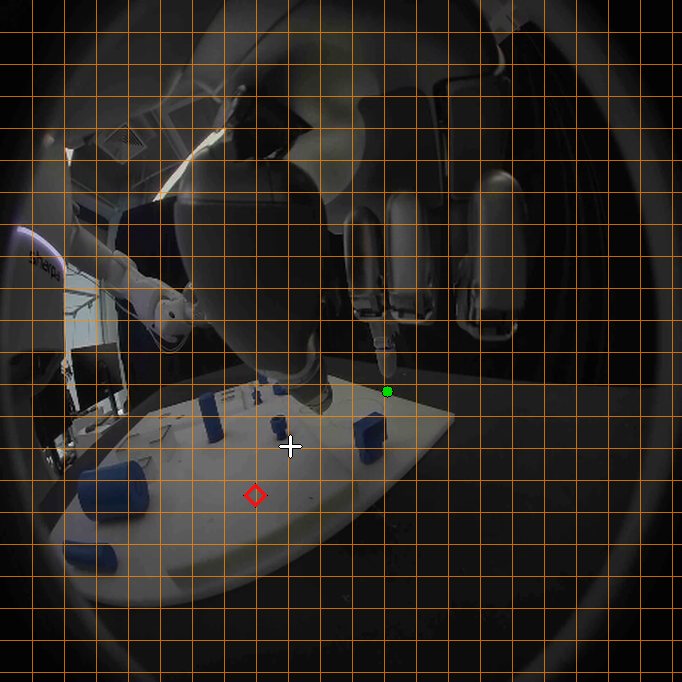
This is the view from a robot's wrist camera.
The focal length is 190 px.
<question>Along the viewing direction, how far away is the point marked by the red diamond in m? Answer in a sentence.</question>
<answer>The point marked by the red diamond appears at a camera distance of 0.090 m.</answer>
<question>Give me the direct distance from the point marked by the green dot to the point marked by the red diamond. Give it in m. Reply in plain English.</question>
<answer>Straight-line distance, the point marked by the green dot to the point marked by the red diamond: 0.195 m.</answer>
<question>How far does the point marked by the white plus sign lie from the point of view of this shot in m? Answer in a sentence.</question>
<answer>From where the picture was taken, the point marked by the white plus sign is about 0.135 m away.</answer>
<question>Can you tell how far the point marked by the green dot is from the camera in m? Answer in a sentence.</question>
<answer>Relative to the camera, the point marked by the green dot sits at a depth of 0.251 m.</answer>
